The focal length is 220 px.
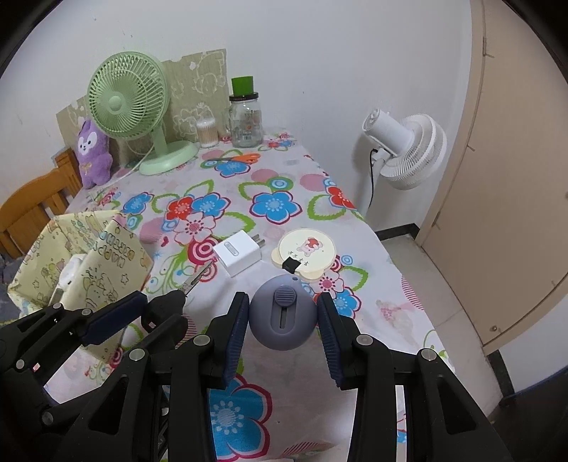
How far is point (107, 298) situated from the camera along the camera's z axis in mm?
170

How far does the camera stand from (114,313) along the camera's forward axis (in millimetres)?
100

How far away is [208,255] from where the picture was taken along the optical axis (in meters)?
0.28

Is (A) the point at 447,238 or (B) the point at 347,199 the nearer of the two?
(B) the point at 347,199

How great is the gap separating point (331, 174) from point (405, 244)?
2.557ft

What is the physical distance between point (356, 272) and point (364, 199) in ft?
2.58

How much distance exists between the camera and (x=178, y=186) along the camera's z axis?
0.40 metres

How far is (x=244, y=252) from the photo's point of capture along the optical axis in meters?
0.25

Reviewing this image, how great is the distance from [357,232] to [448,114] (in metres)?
0.98

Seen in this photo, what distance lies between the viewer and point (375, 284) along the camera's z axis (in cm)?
23.9

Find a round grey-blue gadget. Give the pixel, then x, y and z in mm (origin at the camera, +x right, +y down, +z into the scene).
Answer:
(282,318), at (0, 40, 112)

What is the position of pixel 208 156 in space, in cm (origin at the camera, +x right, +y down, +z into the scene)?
(-18.2, -21.4, 49.1)

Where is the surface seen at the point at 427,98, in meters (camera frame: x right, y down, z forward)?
(0.608, -0.604, 0.612)

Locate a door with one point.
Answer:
(514, 177)

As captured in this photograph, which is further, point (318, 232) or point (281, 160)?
point (281, 160)

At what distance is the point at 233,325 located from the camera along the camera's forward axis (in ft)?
0.29

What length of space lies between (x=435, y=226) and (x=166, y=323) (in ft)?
4.46

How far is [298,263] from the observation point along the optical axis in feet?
0.83

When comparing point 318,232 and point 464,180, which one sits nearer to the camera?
point 318,232

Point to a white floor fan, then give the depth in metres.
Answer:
(408,149), 0.550 metres
